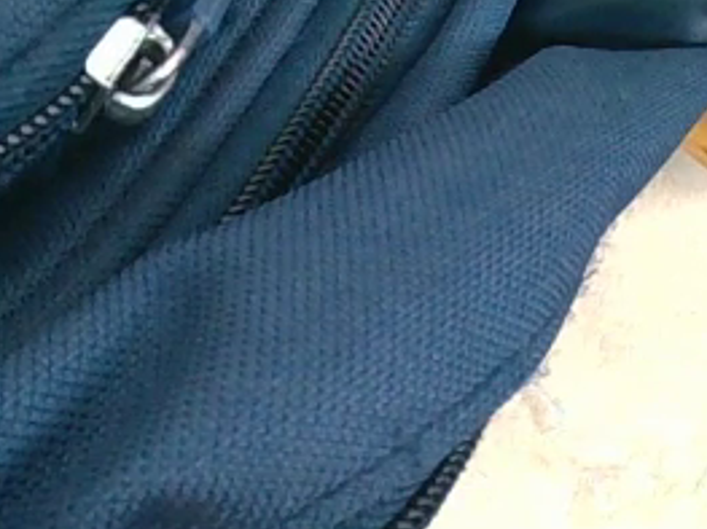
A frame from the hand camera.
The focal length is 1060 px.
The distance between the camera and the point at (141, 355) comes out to 80 mm.
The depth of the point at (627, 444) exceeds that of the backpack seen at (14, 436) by 156 mm.
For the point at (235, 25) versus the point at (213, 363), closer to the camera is the point at (213, 363).
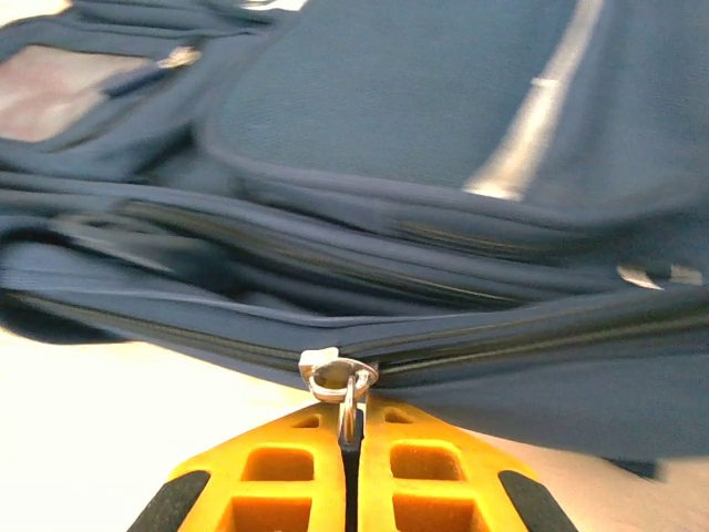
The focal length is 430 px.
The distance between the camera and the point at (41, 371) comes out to 229 mm.
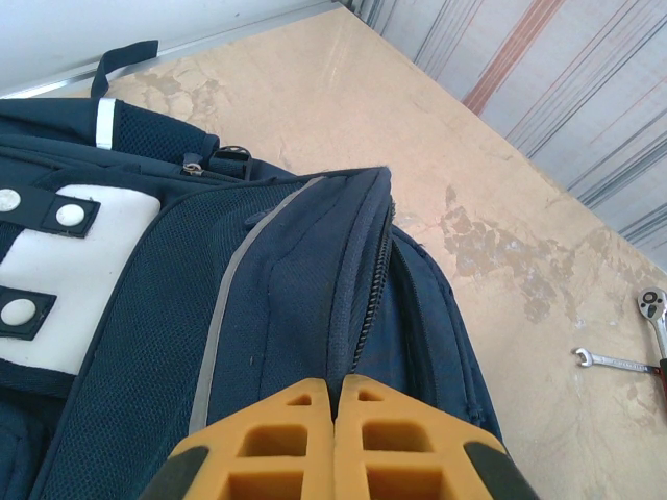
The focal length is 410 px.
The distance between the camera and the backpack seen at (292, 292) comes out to 131 mm.
